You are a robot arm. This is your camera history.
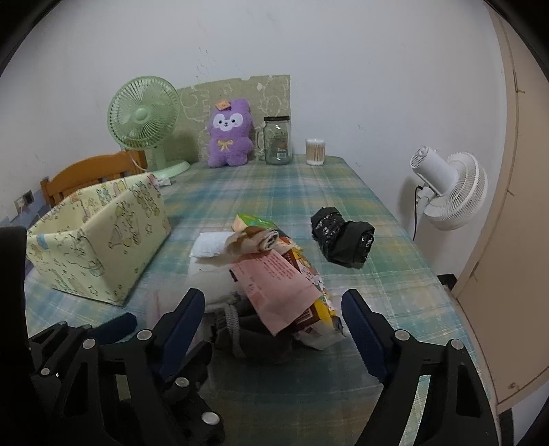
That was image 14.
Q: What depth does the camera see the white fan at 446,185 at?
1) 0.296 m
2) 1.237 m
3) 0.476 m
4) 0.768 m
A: 3) 0.476 m
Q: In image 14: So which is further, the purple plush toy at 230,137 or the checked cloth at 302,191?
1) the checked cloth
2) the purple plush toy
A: 2) the purple plush toy
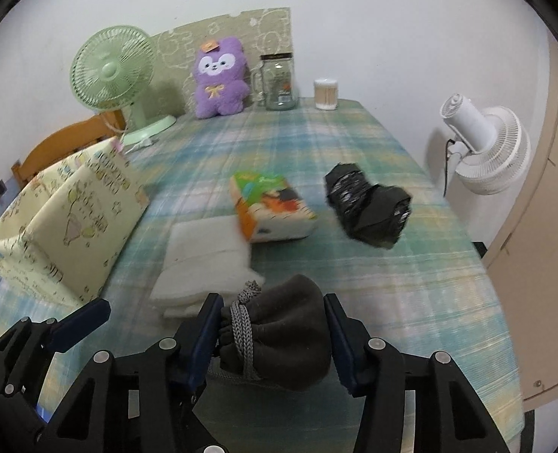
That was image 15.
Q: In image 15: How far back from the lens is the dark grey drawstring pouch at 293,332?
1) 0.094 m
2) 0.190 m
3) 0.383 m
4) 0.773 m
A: 1) 0.094 m
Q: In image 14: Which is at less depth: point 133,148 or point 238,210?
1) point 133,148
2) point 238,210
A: 2) point 238,210
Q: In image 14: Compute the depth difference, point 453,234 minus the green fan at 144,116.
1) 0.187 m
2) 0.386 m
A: 2) 0.386 m
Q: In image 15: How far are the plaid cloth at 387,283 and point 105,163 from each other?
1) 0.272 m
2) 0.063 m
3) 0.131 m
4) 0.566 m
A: 1) 0.272 m
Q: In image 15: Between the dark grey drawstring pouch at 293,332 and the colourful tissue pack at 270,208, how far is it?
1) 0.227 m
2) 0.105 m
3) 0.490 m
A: 2) 0.105 m
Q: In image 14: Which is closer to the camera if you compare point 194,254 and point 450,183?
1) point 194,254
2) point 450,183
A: 1) point 194,254
